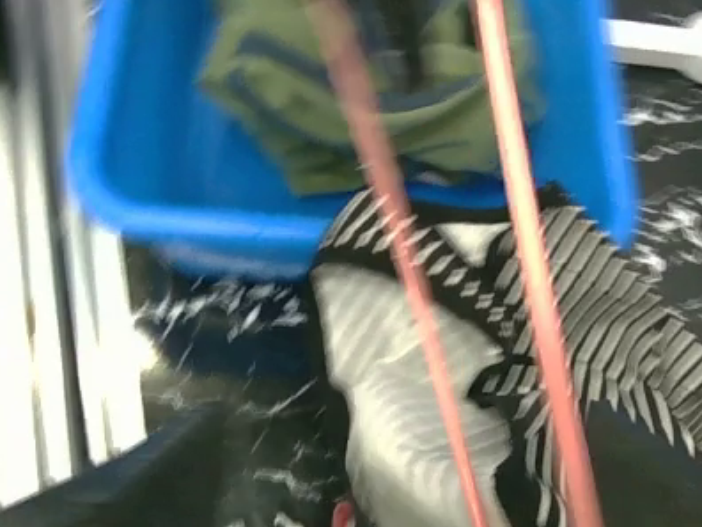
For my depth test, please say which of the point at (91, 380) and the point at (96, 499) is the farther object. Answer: the point at (91, 380)
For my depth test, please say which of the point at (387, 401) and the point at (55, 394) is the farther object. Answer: the point at (55, 394)
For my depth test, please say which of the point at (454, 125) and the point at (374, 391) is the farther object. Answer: the point at (454, 125)
